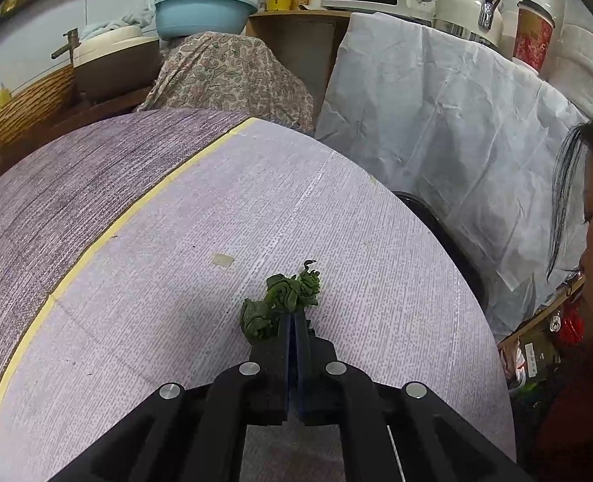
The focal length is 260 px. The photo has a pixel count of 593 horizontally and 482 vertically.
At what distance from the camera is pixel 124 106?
1.529 ft

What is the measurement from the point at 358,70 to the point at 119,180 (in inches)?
23.32

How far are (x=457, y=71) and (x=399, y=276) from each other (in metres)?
0.490

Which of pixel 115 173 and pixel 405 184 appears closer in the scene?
pixel 115 173

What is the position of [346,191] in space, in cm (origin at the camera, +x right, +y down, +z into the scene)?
(4.2, -4.2, 21.4)

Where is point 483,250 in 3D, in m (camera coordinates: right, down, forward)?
(0.373, 0.014, 0.413)

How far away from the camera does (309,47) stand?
85.0 centimetres

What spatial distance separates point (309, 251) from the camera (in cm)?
16.5

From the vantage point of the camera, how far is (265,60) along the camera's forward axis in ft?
2.058

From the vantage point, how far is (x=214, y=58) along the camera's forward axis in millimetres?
532

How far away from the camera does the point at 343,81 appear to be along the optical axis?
0.579 meters

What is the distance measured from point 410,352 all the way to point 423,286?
5.0cm

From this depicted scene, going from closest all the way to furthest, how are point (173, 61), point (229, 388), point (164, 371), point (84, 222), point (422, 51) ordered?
point (229, 388) < point (164, 371) < point (84, 222) < point (422, 51) < point (173, 61)

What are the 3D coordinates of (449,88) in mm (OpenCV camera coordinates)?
(311, -315, 383)

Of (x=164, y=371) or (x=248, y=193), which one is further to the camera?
(x=248, y=193)

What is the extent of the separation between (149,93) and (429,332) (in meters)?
0.705

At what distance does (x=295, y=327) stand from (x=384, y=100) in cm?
58.6

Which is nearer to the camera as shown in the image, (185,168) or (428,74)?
(185,168)

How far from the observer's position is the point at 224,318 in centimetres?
12.8

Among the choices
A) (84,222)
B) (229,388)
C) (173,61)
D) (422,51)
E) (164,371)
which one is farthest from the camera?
(173,61)

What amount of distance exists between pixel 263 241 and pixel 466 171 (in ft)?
1.502

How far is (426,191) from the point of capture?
0.526 m

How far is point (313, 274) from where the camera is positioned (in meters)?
0.137
